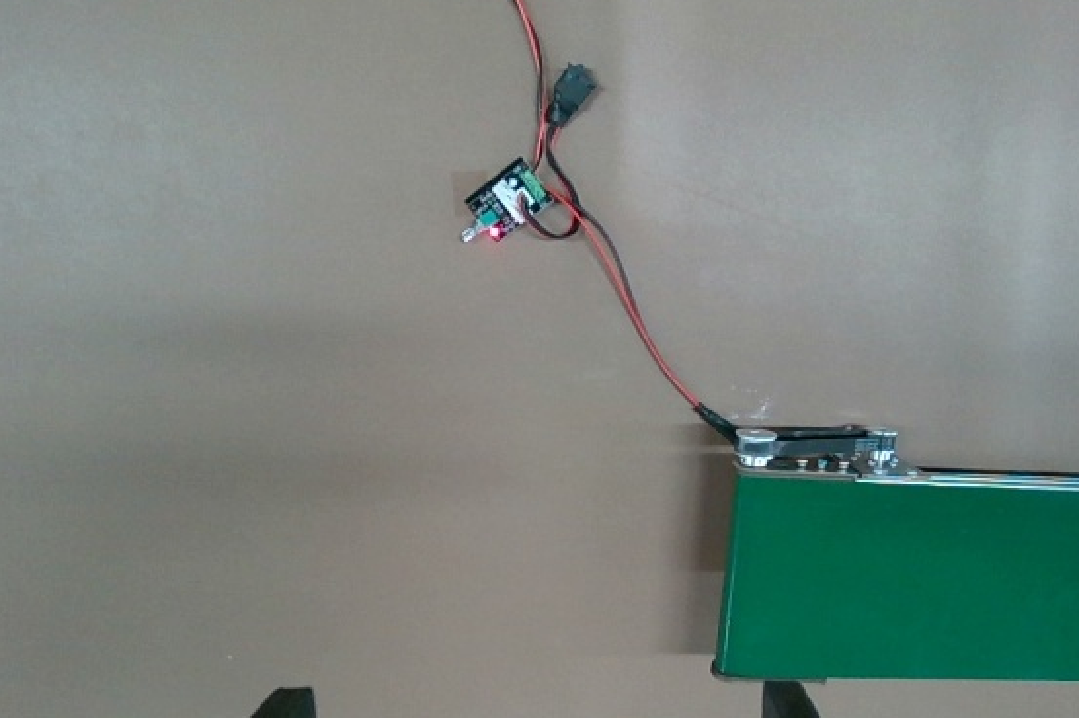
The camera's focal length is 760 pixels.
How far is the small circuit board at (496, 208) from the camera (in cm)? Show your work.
Real span ≈ 6.6 cm
Edges: (461, 235), (538, 178)
Span in the image = sqrt((538 - 461)^2 + (235 - 178)^2) = 96 px
Distance from the camera = focal length * real span / span in the image = 760 * 6.6 / 96 = 52.2 cm
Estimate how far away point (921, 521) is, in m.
0.520
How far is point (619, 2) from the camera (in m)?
0.496
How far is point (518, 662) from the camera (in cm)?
60.0
